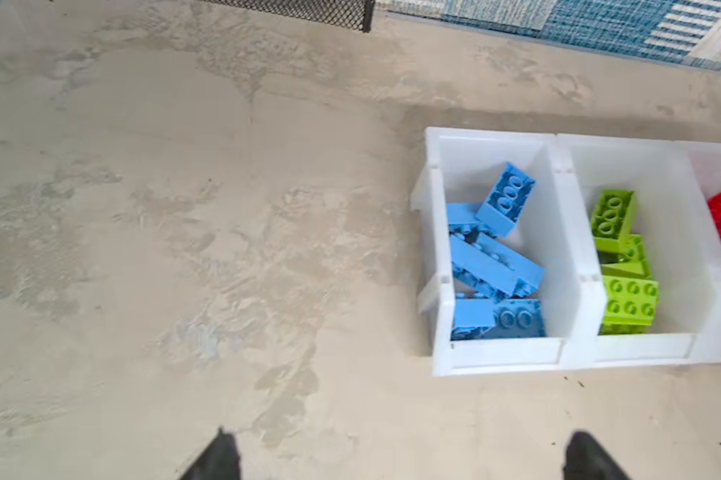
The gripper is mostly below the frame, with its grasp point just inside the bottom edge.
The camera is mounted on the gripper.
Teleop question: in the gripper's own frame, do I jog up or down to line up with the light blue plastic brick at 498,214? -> Shift down.
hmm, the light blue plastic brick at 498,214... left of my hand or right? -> Should be right.
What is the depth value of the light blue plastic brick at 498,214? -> Around 408 millimeters.
